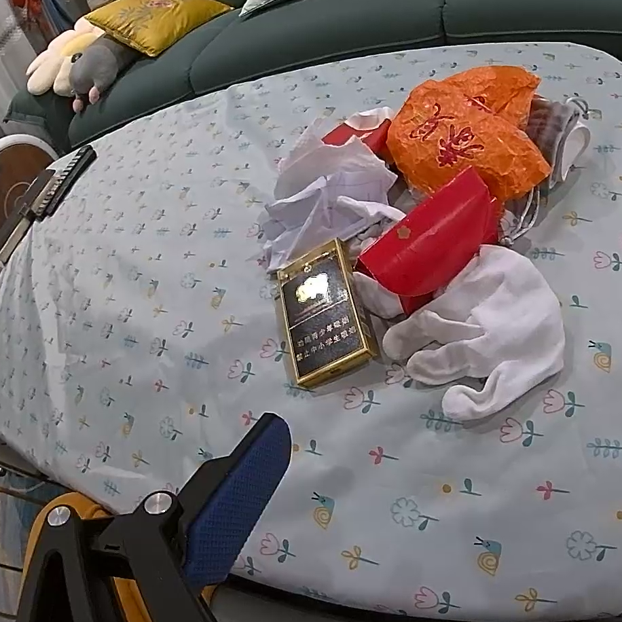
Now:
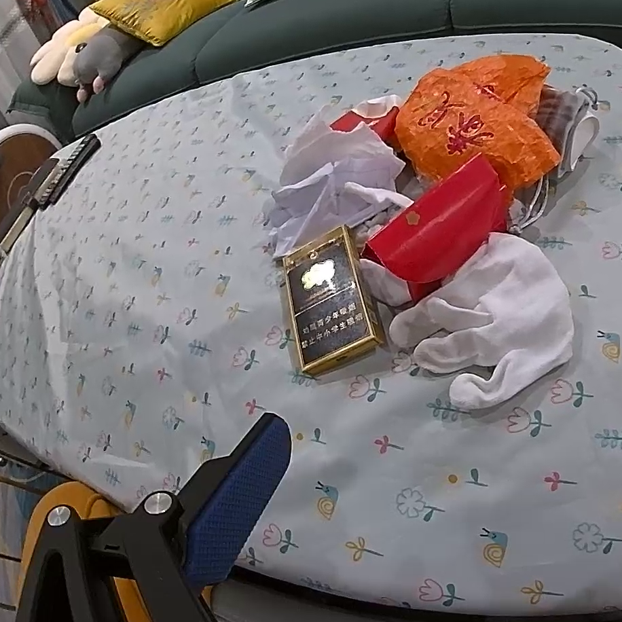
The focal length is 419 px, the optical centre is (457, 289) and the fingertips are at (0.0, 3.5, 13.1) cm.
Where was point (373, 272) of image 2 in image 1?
[366, 285]
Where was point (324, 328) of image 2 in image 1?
[318, 341]
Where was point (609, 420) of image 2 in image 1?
[601, 429]
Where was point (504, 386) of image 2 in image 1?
[496, 397]
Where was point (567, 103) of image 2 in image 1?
[557, 113]
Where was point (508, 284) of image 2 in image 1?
[499, 296]
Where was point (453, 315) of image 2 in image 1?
[444, 327]
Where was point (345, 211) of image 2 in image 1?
[338, 224]
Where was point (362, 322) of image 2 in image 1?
[355, 335]
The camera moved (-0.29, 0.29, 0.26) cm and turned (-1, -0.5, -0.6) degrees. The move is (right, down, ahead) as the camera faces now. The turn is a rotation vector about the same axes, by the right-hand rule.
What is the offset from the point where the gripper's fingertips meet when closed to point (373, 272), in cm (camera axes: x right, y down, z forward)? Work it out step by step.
In image 1: (366, 285)
Lens distortion: small
Corrected for the turn = (366, 285) rotated by (1, 0.5, 0.6) degrees = (370, 277)
Parallax in y = 277 - 272 = 5 px, too small to triangulate
Depth by eye: about 27.3 cm
Right of the camera = (x - centre x) * depth / focal length = (373 - 457) * 27.3 / 419 = -5.5 cm
Down from the camera = (y - centre y) * depth / focal length = (272 - 289) * 27.3 / 419 = -1.1 cm
Offset = (right, down, depth) - fingertips = (-5.5, -1.1, 27.3) - (0.0, 3.5, 13.1) = (-5.5, -4.6, 14.2) cm
Between the fingers? no
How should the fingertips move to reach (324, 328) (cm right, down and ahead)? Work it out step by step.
In image 1: (318, 341)
Lens distortion: small
Corrected for the turn = (318, 341) rotated by (1, 0.5, 0.6) degrees = (322, 332)
Parallax in y = 332 - 328 = 4 px, too small to triangulate
Depth by eye: about 25.3 cm
Right of the camera: about -8.4 cm
Down from the camera: about 2.5 cm
Offset = (right, down, depth) - fingertips = (-8.4, 2.5, 25.3) - (0.0, 3.5, 13.1) = (-8.4, -1.0, 12.2) cm
Between the fingers? no
